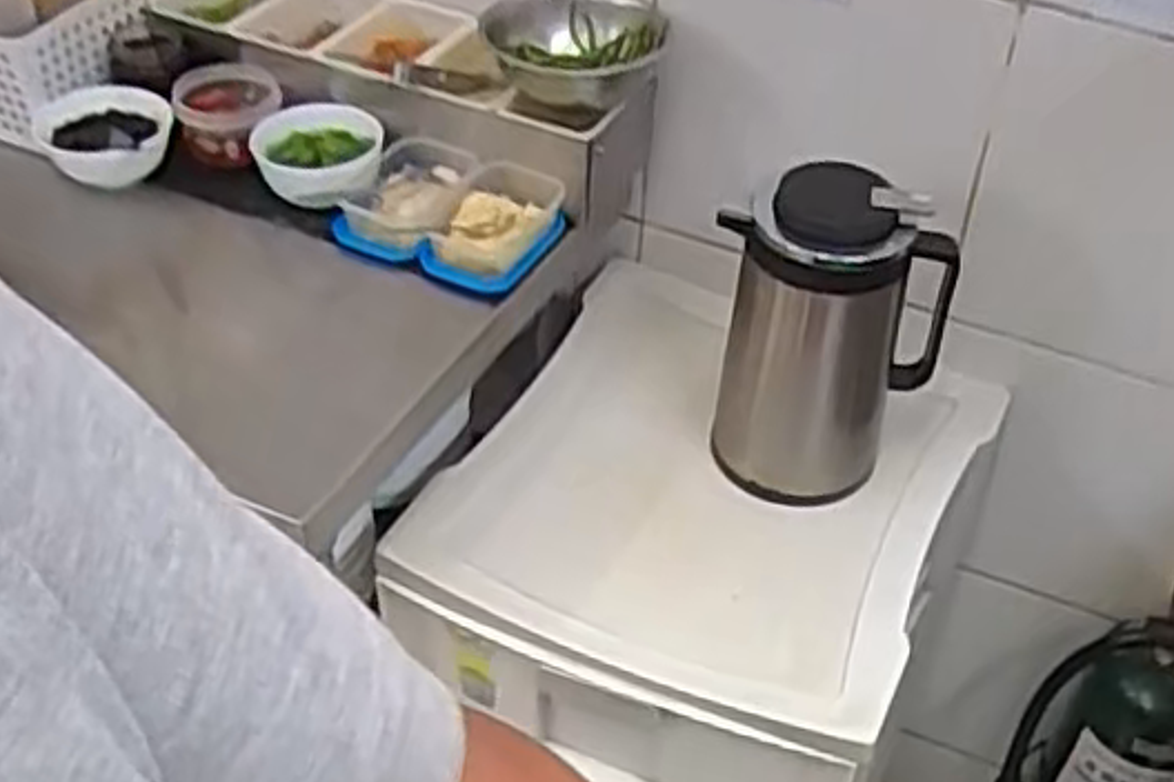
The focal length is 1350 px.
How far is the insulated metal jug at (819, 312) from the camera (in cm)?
108.0
